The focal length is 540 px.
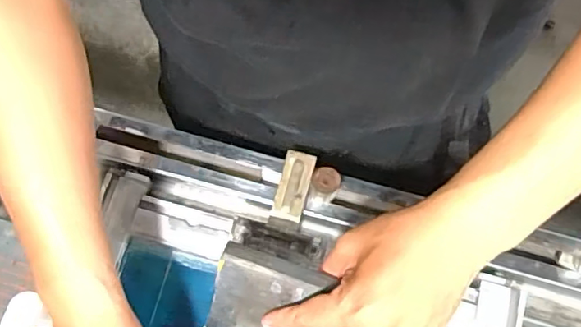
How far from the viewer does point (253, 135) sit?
0.53 metres

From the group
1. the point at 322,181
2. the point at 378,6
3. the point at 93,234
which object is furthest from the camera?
the point at 322,181

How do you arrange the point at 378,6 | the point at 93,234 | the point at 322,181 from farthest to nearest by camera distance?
the point at 322,181 → the point at 93,234 → the point at 378,6

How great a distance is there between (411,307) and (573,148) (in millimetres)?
131

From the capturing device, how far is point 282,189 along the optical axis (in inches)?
18.63

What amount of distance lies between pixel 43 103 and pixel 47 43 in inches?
1.46

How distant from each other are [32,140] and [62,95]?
1.37 inches

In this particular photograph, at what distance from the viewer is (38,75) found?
1.036 ft

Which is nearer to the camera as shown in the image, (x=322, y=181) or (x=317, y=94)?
(x=317, y=94)

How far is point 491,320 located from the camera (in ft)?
1.53

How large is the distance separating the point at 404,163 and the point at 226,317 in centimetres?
27.5

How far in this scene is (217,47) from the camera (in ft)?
1.23

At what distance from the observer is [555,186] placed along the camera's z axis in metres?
0.34

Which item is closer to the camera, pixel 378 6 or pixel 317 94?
pixel 378 6

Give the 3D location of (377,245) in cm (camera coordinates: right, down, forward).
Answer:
(5.5, 5.3, 35.9)

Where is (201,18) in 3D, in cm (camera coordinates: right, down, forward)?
(-6.1, -9.8, 36.8)

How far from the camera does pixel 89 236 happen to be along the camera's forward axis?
33.9 cm

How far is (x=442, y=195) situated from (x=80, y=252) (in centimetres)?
23.3

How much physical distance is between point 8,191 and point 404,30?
0.26m

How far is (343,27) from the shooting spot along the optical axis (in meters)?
0.32

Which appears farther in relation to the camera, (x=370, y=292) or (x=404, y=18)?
(x=370, y=292)

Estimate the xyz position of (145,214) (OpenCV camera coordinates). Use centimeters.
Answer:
(-13.0, 4.5, 47.4)

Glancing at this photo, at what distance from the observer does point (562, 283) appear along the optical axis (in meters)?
0.51
